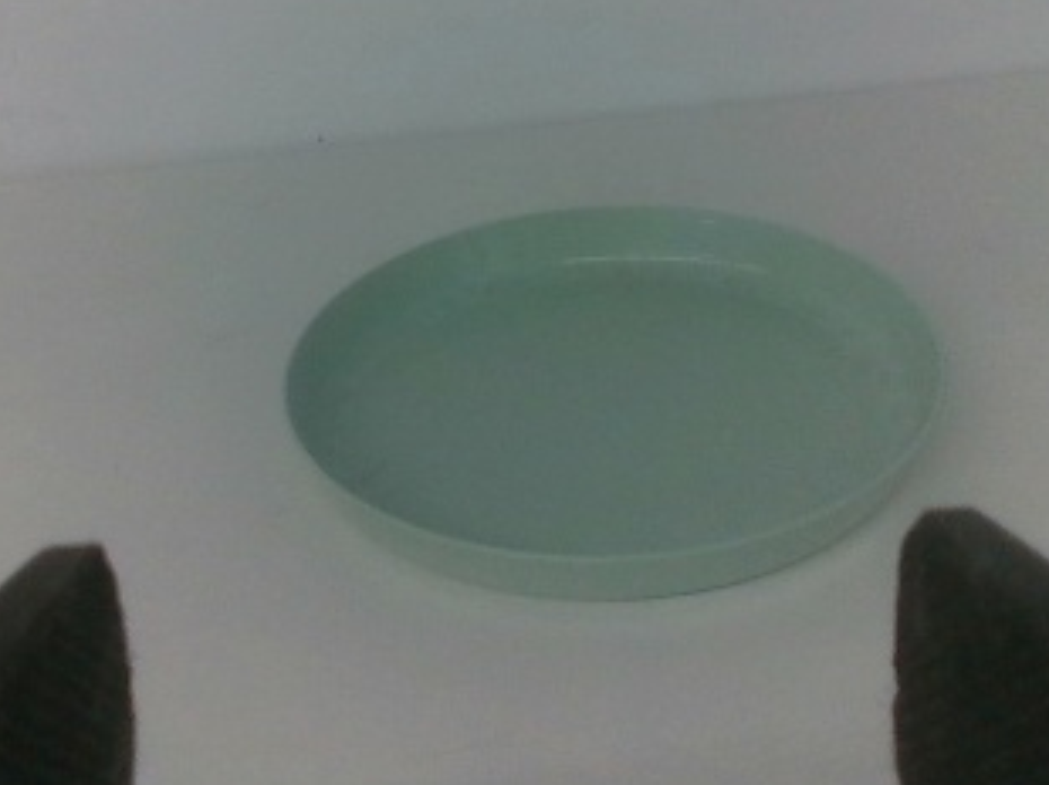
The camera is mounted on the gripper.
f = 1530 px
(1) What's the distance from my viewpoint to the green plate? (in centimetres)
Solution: 46.1 cm.
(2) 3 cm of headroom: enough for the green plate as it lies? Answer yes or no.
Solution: Yes.
